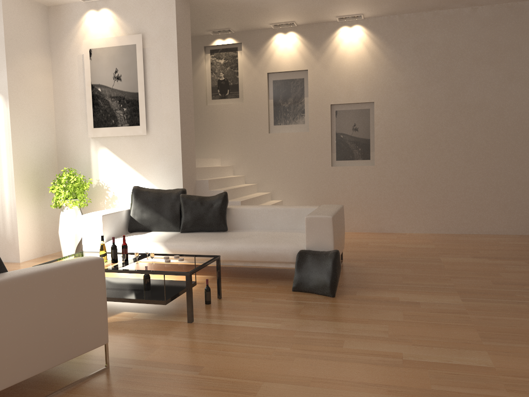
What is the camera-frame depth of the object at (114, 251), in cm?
424.9
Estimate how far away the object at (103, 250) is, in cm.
427.2
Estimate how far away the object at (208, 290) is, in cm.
432.2
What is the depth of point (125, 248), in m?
4.295
